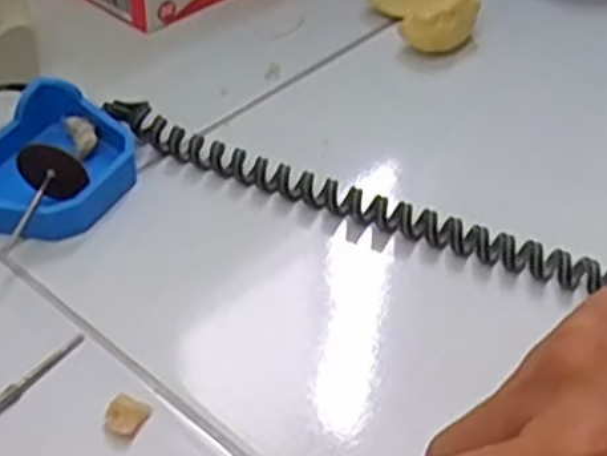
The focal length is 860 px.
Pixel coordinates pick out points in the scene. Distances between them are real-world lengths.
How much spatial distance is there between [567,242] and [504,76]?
12.9 centimetres

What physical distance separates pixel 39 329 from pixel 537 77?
0.374 metres

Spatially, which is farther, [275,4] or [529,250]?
[275,4]

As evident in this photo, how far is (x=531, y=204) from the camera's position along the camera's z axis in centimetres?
60.2

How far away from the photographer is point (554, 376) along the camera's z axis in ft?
0.725

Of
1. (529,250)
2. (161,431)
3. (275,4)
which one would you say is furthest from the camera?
(275,4)

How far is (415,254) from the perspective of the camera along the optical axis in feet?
1.193

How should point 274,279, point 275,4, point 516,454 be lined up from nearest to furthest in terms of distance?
point 516,454
point 274,279
point 275,4

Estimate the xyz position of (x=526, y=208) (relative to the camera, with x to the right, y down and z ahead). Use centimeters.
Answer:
(15.7, -1.4, 60.6)

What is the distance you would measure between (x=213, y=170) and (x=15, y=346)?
120 millimetres

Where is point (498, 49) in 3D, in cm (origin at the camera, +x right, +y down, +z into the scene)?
(12.8, -11.6, 56.1)

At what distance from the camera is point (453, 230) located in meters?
0.357

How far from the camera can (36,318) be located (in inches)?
12.82

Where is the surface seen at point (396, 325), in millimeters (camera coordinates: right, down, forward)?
(40, 42, 370)

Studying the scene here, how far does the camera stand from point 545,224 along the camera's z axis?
60.7cm

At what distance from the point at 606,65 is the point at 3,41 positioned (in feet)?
1.171

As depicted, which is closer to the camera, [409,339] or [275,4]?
[409,339]

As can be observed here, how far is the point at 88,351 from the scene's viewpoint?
31.4 centimetres

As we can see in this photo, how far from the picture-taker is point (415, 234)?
14.27 inches

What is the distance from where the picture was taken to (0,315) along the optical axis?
1.070ft

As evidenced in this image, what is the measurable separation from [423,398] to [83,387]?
144mm

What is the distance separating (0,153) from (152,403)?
14.3 cm

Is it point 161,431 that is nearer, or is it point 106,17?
point 161,431
